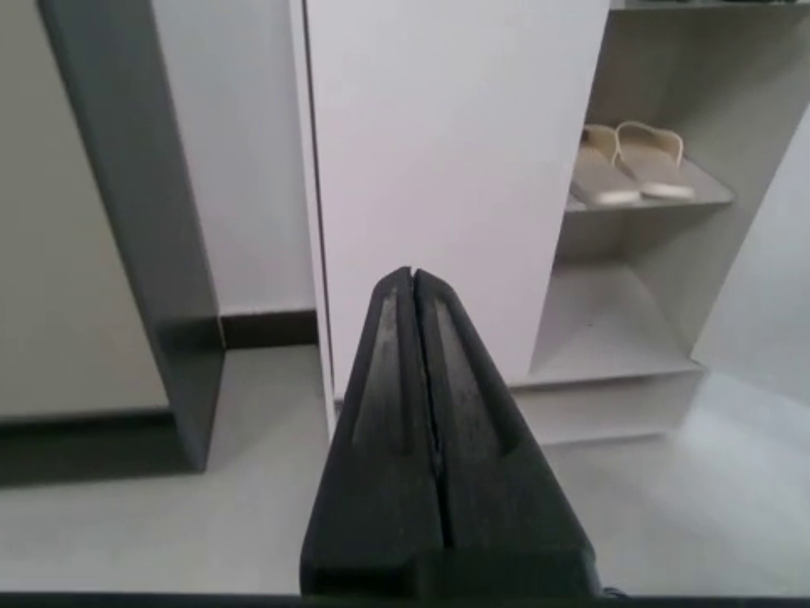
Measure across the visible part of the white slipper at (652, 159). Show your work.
Real span ~ 6.8 cm
Edges: (614, 157), (680, 162)
Apparent span = sqrt((680 - 614)**2 + (162 - 157)**2) = 66 px
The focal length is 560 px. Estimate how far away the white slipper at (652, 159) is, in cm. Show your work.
Depth = focal length * real span / apparent span = 560 * 6.8 / 66 = 57.7 cm
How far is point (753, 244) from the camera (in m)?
0.517
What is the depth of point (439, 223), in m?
0.477
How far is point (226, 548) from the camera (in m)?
0.603
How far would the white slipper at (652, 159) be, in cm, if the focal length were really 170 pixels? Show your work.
Depth = focal length * real span / apparent span = 170 * 6.8 / 66 = 17.5 cm
